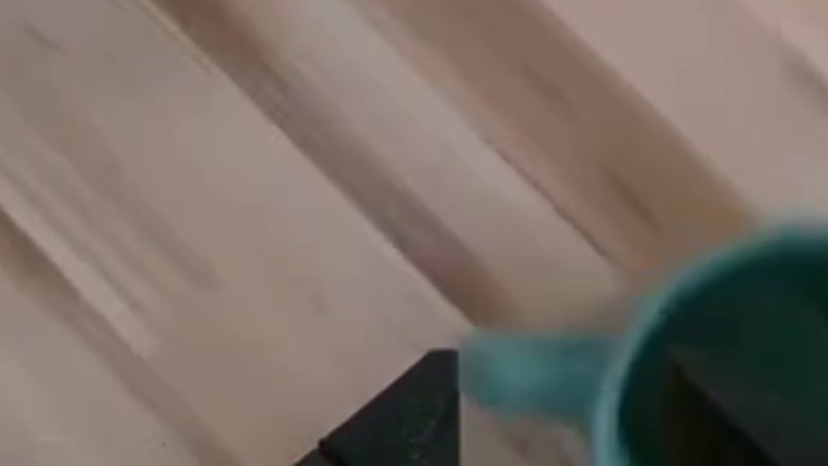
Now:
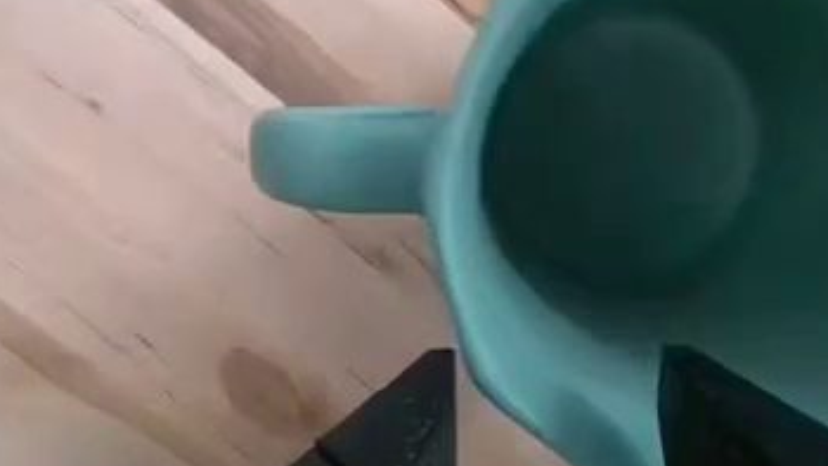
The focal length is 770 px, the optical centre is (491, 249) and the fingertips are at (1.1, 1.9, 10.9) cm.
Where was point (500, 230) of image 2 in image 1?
[635, 454]
